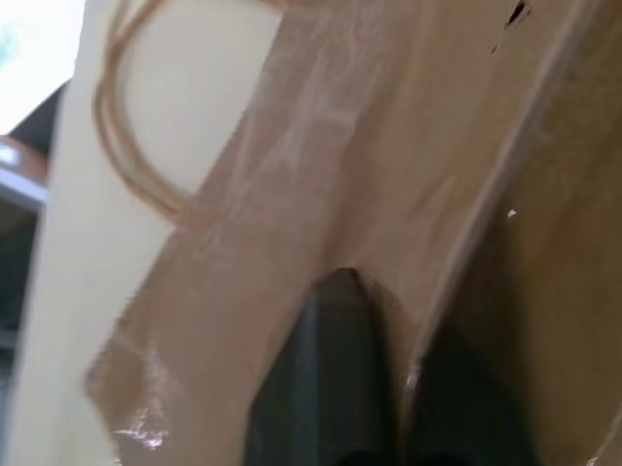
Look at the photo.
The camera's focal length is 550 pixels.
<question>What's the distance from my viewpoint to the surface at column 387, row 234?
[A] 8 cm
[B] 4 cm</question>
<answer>[A] 8 cm</answer>
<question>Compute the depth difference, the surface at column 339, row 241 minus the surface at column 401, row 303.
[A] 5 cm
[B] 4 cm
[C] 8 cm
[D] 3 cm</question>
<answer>[D] 3 cm</answer>
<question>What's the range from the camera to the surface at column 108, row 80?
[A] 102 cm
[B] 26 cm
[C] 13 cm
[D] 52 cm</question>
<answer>[B] 26 cm</answer>
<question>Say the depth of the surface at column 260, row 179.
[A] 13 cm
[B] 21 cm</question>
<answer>[A] 13 cm</answer>
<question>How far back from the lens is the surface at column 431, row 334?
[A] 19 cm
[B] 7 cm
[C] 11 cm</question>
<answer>[B] 7 cm</answer>
